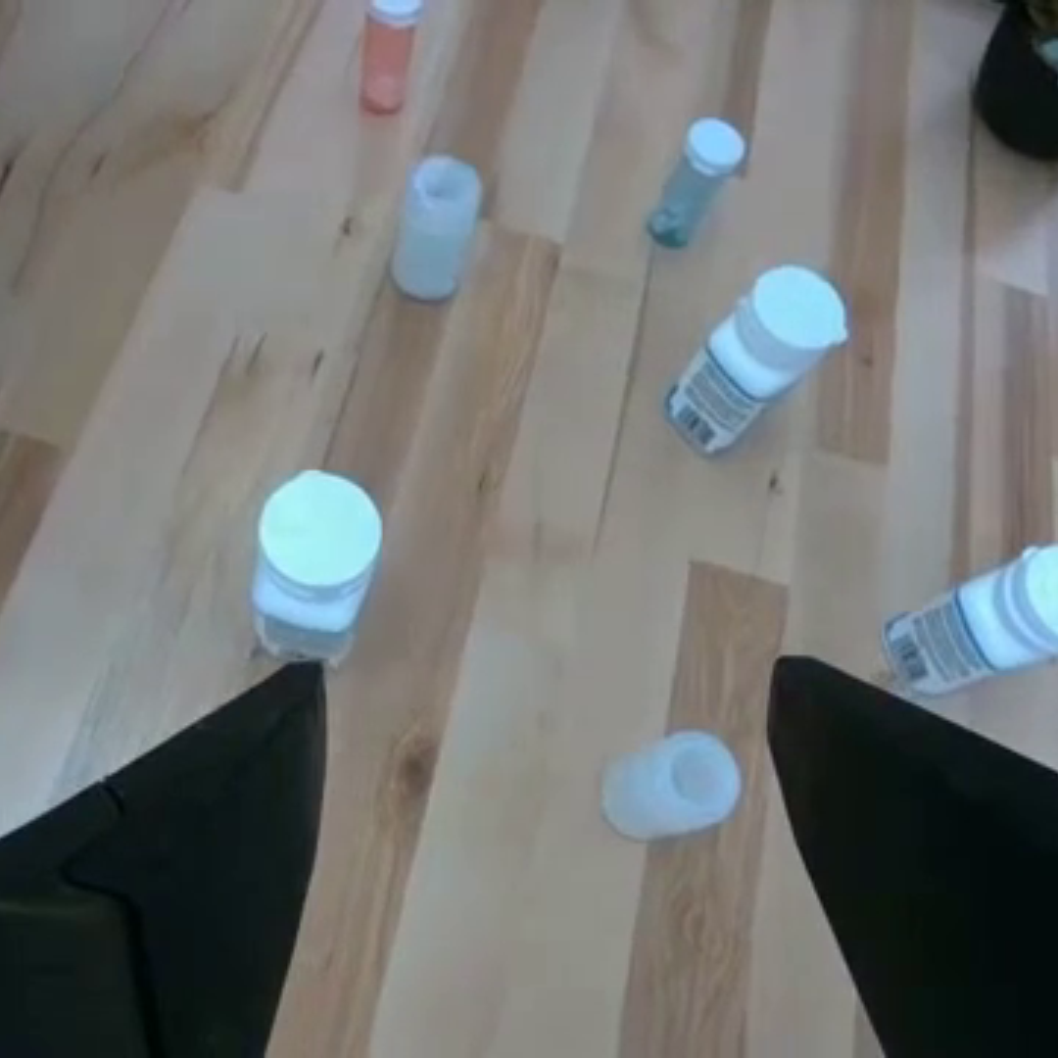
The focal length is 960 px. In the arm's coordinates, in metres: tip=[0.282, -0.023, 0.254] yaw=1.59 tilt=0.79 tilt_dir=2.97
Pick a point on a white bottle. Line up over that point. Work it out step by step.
White bottle: at (312, 559)
Where the gripper would land: (353, 887)
Gap right in the image: about -0.024 m
Gap up in the image: about 0.090 m
Image right, in the arm's axes = (cos(yaw), sin(yaw)) = (cos(1.59), sin(1.59)) = (-0.019, 1.000)
Image up, in the arm's axes = (-sin(yaw), cos(yaw)) = (-1.000, -0.019)
Move = gap right * image right + gap up * image up = -0.024 * (-0.019, 1.000) + 0.090 * (-1.000, -0.019) = (-0.090, -0.026) m
New position = tip + move = (0.282, -0.023) + (-0.090, -0.026) = (0.192, -0.049) m
Length of the move = sqrt((-0.090)^2 + (-0.026)^2) = 0.094 m
Lined up before moving (within 0.02 m)? 0.094 >= 0.02, so no
